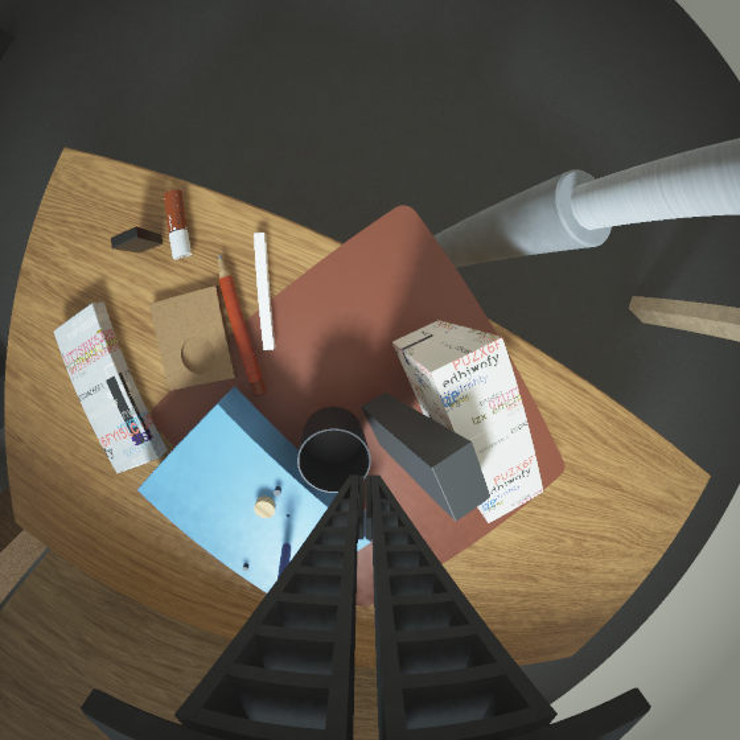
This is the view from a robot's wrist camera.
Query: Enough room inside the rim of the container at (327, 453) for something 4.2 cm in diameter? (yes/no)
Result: yes
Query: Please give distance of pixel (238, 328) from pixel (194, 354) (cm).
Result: 5.6
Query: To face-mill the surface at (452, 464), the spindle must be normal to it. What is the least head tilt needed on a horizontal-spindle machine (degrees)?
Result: 79
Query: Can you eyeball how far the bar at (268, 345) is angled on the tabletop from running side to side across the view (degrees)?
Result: 86
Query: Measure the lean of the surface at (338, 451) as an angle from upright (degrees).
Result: 90
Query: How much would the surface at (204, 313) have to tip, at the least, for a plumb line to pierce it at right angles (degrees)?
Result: 0
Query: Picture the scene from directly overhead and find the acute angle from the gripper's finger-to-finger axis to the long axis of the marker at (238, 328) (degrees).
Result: 75
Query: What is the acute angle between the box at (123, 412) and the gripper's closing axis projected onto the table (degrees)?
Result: 70
